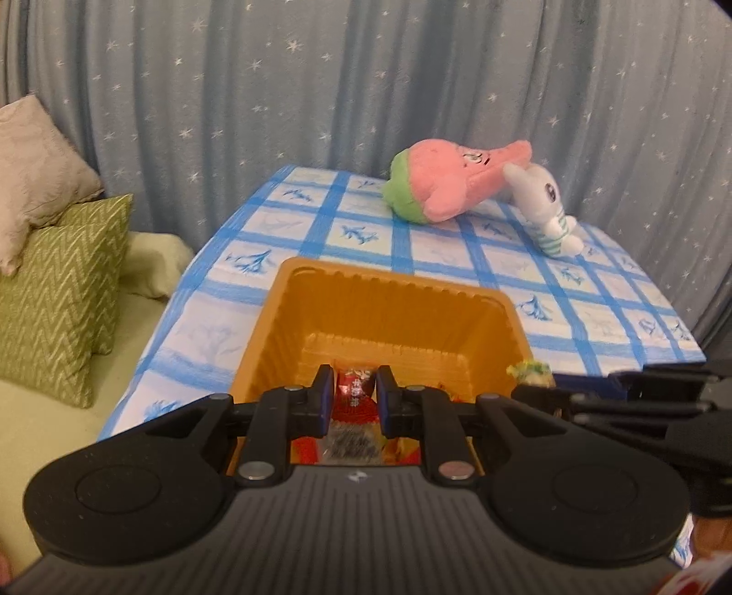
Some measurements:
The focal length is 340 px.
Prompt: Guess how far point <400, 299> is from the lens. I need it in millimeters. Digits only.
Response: 304

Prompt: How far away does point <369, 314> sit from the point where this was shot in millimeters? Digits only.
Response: 311

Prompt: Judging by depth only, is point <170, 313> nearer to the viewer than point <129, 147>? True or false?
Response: True

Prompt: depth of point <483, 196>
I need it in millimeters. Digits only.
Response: 512

